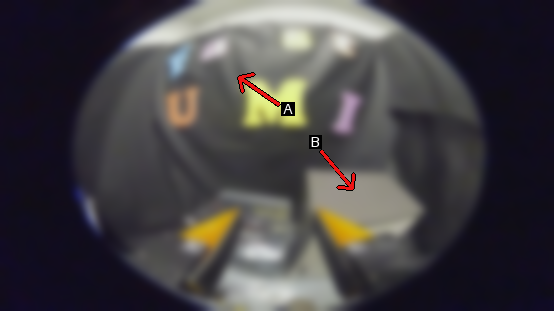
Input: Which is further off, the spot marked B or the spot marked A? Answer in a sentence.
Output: The spot marked A is the farther one.
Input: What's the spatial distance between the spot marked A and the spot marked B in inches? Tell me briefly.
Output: About 34.1 inches apart.
